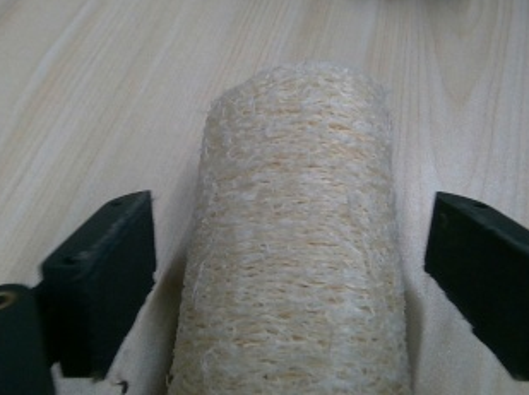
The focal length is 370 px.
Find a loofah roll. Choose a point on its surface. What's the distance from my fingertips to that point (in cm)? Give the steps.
Where the fingertips would meet: pixel (290, 214), depth ≈ 11.4 cm
Loofah roll: pixel (291, 322), depth ≈ 5.9 cm
Forward = object depth − fingertip depth = 5.9 − 11.4 = -5.5 cm
Right of the fingertips ≈ -0.4 cm
Down from the fingertips ≈ 1.4 cm
Distance = √(forward² + right² + down²) = √((-5.5)² + (-0.4)² + 1.4²) = 5.7 cm
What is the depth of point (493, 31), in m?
0.158
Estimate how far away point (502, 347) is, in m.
0.069
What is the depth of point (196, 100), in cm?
14.0
